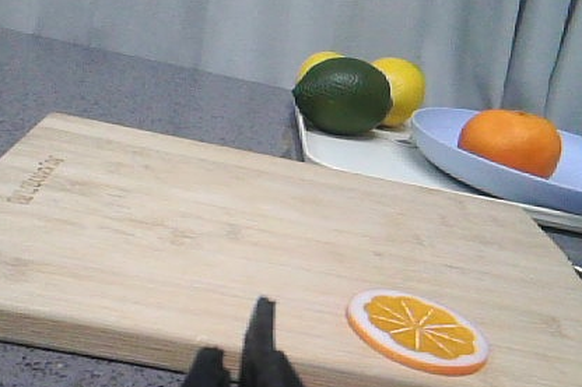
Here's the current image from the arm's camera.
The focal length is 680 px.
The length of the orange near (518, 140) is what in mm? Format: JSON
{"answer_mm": 72}
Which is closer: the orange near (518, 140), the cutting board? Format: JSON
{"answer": "cutting board"}
